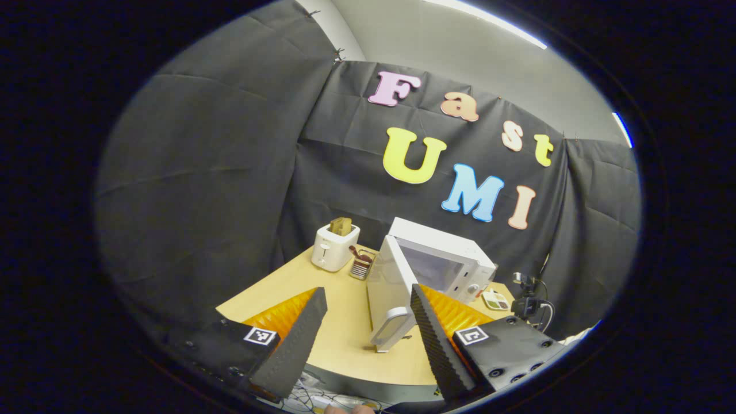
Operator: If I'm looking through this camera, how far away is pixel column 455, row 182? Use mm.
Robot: 1005 mm
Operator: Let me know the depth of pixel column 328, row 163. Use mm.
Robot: 1026 mm
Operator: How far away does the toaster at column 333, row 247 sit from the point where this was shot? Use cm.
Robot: 68 cm
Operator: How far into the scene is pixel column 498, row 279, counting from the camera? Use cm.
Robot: 102 cm
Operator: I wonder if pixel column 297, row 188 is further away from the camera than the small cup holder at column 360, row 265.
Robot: yes
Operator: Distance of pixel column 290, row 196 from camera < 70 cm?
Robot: no
